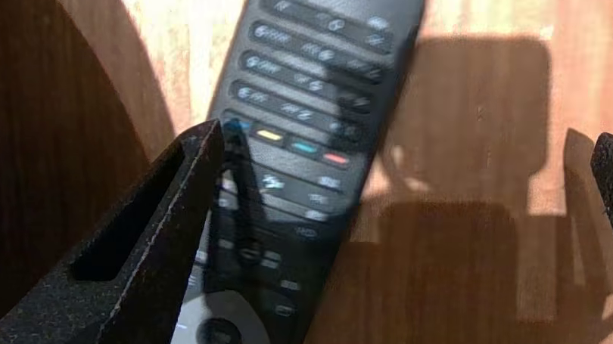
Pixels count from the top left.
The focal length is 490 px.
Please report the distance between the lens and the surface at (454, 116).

14.5 centimeters.

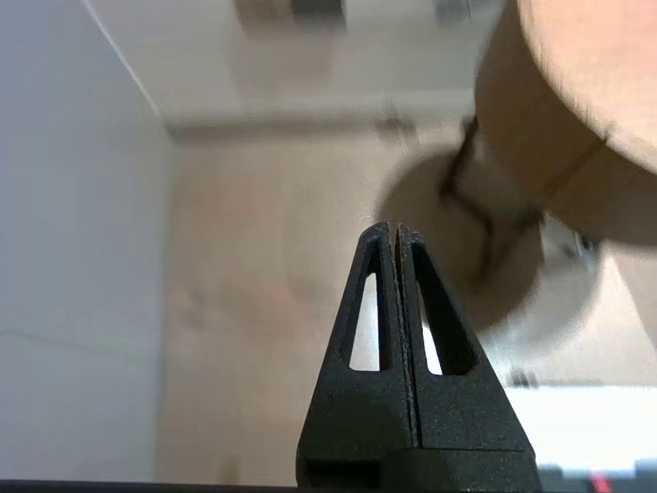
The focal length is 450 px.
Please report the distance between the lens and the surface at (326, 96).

97.7 centimeters.

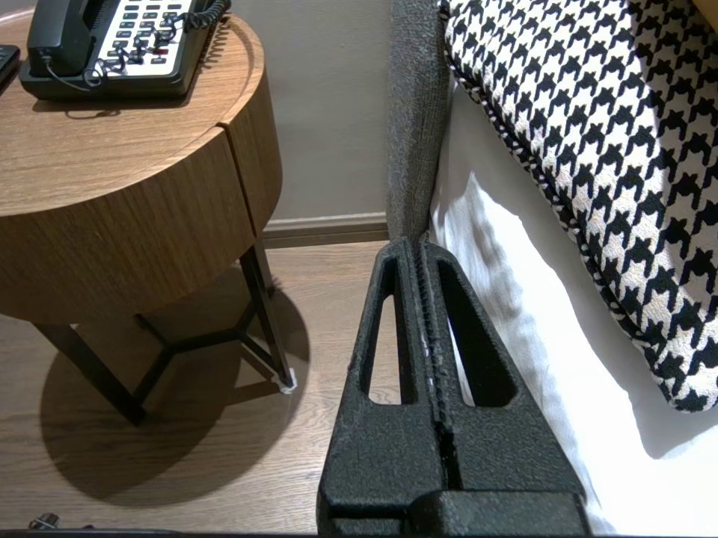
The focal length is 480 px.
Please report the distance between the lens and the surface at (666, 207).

22.0 centimeters.

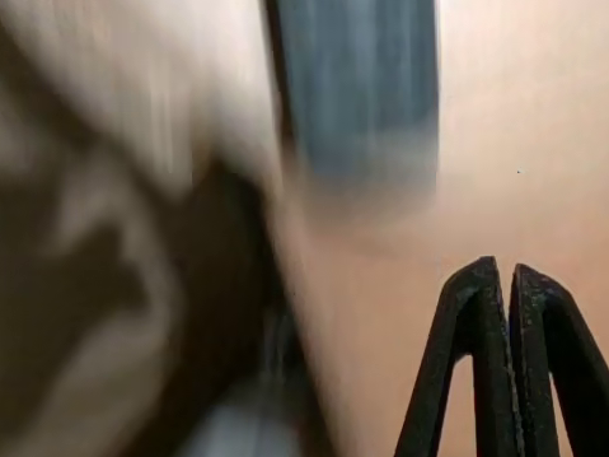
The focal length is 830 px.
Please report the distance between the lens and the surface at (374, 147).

27.0 centimeters.

